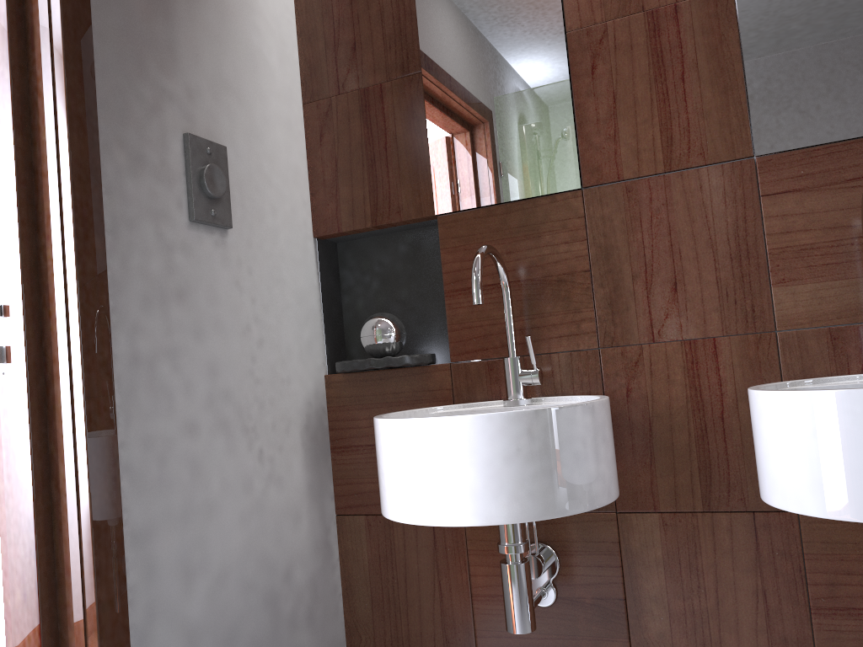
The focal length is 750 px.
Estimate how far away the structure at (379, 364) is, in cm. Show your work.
Edges: (335, 367), (435, 358)
True size: about 22.2 cm
Apparent size = sqrt((435 - 335)^2 + (367 - 358)^2) = 100 px
Depth = focal length * true size / apparent size = 750 * 22.2 / 100 = 166.5 cm
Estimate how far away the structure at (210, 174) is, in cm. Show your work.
Edges: (204, 138), (210, 225)
True size: about 16.4 cm
Apparent size = sqrt((210 - 204)^2 + (225 - 138)^2) = 87 px
Depth = focal length * true size / apparent size = 750 * 16.4 / 87 = 141.4 cm
